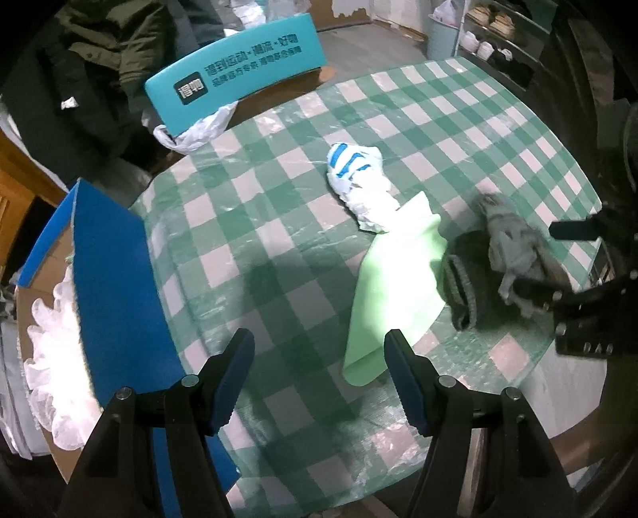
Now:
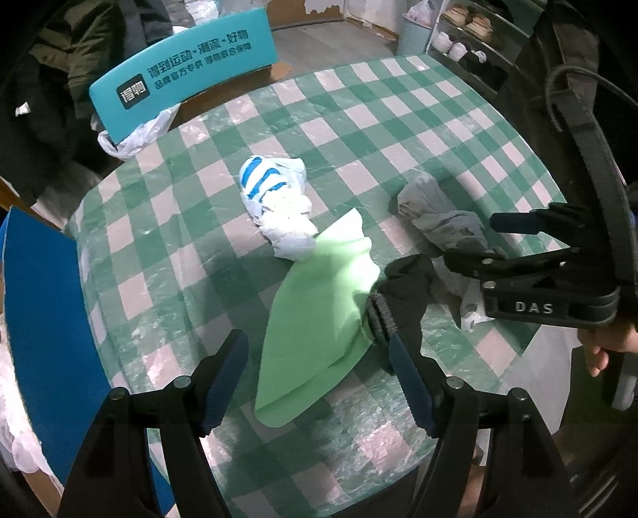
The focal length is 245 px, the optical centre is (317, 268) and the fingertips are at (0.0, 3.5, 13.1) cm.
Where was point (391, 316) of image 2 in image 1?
[465, 272]
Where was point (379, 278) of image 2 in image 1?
[447, 248]
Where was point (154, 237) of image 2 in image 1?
[239, 213]
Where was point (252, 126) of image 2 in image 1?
[323, 119]
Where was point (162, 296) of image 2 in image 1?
[250, 265]
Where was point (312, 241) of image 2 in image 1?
[395, 214]
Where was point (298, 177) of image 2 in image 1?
[378, 162]
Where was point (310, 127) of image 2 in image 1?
[375, 122]
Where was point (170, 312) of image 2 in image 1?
[258, 280]
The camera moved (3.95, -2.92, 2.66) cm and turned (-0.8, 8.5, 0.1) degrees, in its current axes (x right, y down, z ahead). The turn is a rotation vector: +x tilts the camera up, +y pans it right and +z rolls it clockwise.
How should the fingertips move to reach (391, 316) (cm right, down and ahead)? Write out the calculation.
In image 1: (465, 272)
Lens distortion: large, but it has little effect on this depth
Corrected for the turn = (465, 272) rotated by (0.8, -8.5, -0.1) degrees = (419, 268)
Parallax in y = 268 − 316 = -48 px
Pixels from centre = 268 − 268 = 0 px
Depth = (focal length × move down − pixels from centre × move ahead) / parallax = (245 × (-2.92) − 0 × 2.66) / (-48) = (-715.4 − 0) / (-48) = -715.4 / (-48) = 14.9 cm
Right of the camera ≈ 4.7 cm
Down from the camera ≈ 3.1 cm
Offset = (right, down, depth) − fingertips = (4.7, 3.1, 14.9) − (0.0, 3.5, 13.1) = (4.7, -0.4, 1.8) cm
Between the fingers? no
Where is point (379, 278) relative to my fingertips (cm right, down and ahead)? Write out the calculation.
In image 1: (447, 248)
Lens distortion: large, but it has little effect on this depth
Corrected for the turn = (447, 248) rotated by (0.8, -8.5, -0.1) degrees = (404, 246)
Parallax in y = 246 − 278 = -32 px
Pixels from centre = 246 − 268 = -22 px
Depth = (focal length × move down − pixels from centre × move ahead) / parallax = (245 × (-2.92) − (-22) × 2.66) / (-32) = (-715.4 − (-58.52)) / (-32) = -656.88 / (-32) = 20.5 cm
Right of the camera = (x − centre x) × depth / focal length = (379 − 317) × 20.5 / 245 = 5.2 cm
Down from the camera = (y − centre y) × depth / focal length = (278 − 268) × 20.5 / 245 = 0.8 cm
Offset = (right, down, depth) − fingertips = (5.2, 0.8, 20.5) − (0.0, 3.5, 13.1) = (5.2, -2.7, 7.4) cm
Between the fingers? no
